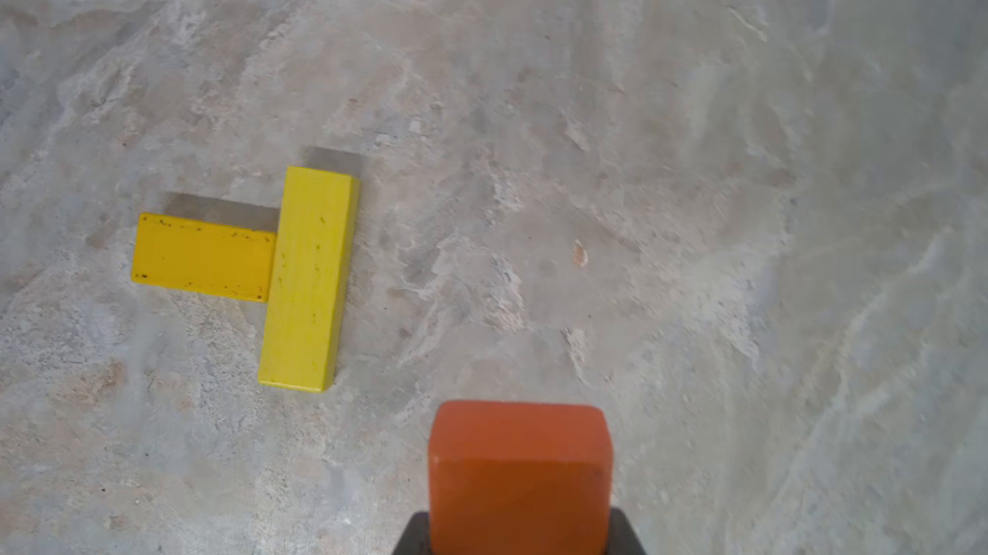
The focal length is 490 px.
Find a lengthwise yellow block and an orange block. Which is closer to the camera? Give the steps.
Lengthwise yellow block: at (308, 270), depth ≈ 21.5 cm
Orange block: at (516, 458), depth ≈ 7.6 cm
Compare the depths: 7.6 < 21.5
Closer to the camera: orange block
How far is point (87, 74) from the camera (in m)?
0.231
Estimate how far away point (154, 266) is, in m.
0.215
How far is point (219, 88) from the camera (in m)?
0.231
